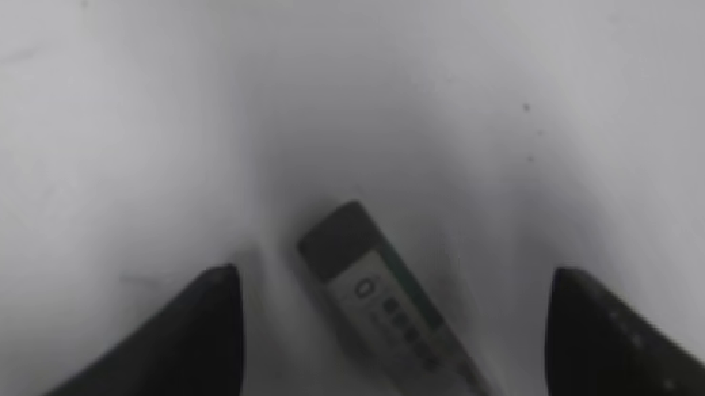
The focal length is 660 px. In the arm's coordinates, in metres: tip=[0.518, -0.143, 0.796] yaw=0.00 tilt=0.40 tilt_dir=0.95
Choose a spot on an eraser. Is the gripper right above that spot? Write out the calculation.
Eraser: at (404, 354)
Going straight down, the gripper lands at: (370, 301)
Offset right in the picture ≈ 0.008 m
Offset up in the picture ≈ -0.012 m
Picture right, in the arm's axes = (cos(yaw), sin(yaw)) = (cos(0.00), sin(0.00)) = (1.000, 0.000)
Picture up, in the arm's axes = (-sin(yaw), cos(yaw)) = (0.000, 1.000)
Move = offset right * picture right + offset up * picture up = 0.008 * (1.000, 0.000) + (-0.012) * (0.000, 1.000) = (0.008, -0.012) m
Target = tip + move = (0.518, -0.143) + (0.008, -0.012) = (0.526, -0.155) m
Distance to move = sqrt(0.008^2 + (-0.012)^2) = 0.014 m
Lined up (within 0.02 m)? 0.014 < 0.02, so yes
